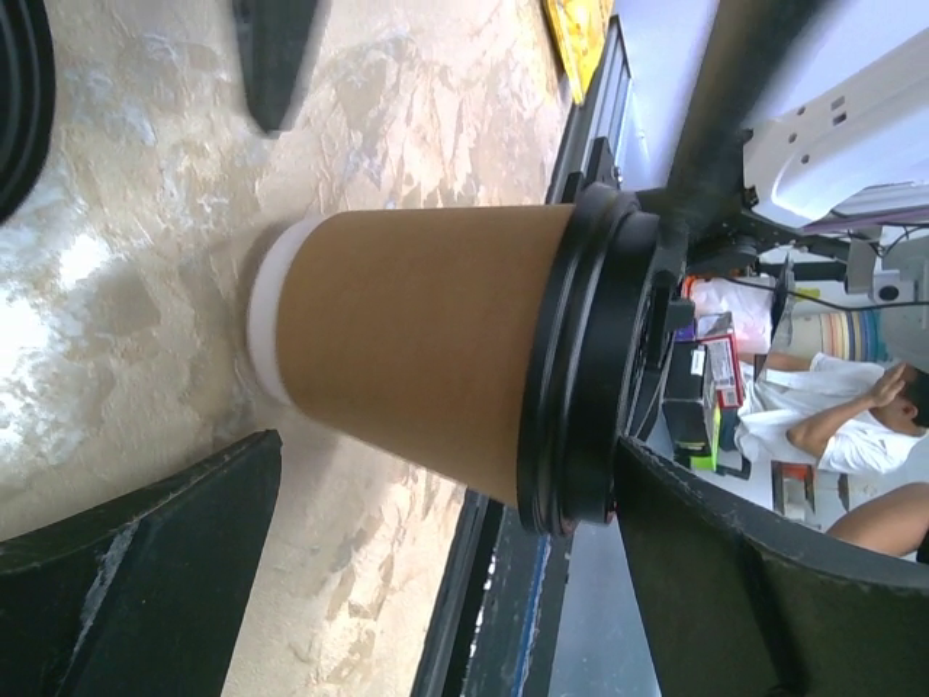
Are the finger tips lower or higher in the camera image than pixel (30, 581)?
higher
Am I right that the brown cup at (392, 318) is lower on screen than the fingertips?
nope
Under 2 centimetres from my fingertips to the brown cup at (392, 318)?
nope
